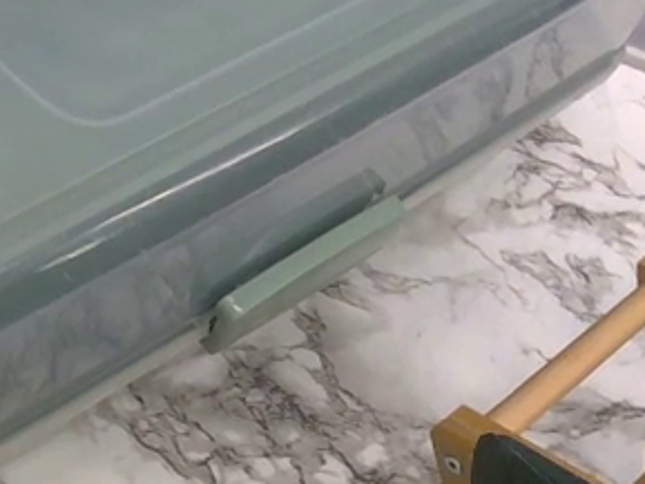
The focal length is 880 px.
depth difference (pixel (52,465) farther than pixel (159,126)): 15.5cm
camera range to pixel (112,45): 25.9cm
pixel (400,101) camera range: 29.6cm
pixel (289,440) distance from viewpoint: 44.3cm
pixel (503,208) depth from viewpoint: 53.5cm
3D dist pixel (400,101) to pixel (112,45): 9.5cm
